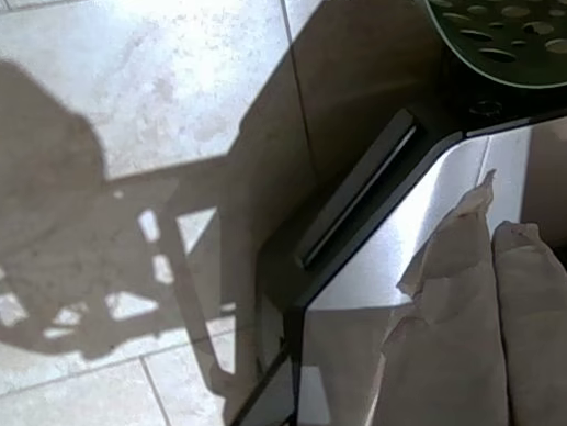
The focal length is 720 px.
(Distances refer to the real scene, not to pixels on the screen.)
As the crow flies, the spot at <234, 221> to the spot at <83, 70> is 18.2 centimetres.
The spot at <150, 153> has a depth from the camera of 67.1 centimetres.
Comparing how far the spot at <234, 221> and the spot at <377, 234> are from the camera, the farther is the spot at <234, 221>.
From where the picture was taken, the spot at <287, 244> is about 63.1 centimetres away.
